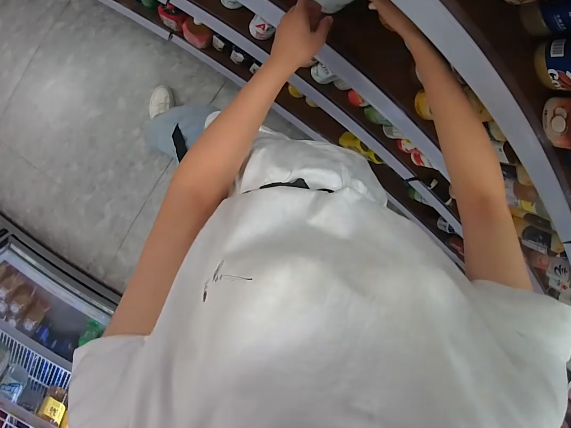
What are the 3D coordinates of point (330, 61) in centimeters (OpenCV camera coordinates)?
(8.6, -28.3, 56.4)

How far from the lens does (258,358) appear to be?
0.645 feet

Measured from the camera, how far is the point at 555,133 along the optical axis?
11.99 inches

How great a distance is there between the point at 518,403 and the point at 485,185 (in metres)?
0.237

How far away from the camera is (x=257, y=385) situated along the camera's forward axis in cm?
18.1

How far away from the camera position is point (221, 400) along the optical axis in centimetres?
17.1

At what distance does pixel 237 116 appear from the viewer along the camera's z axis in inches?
14.42

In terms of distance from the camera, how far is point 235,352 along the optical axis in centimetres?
19.7

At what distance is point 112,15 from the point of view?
98.1 cm

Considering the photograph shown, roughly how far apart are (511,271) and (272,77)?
0.359 metres

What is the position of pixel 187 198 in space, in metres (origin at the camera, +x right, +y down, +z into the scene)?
(-0.100, -0.016, 0.327)

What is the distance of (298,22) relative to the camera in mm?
402

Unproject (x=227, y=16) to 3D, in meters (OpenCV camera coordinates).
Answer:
(-0.143, -0.501, 0.720)

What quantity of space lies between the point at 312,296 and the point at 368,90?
0.481 meters

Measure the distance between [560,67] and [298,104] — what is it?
0.896 meters

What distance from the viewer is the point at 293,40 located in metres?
0.402
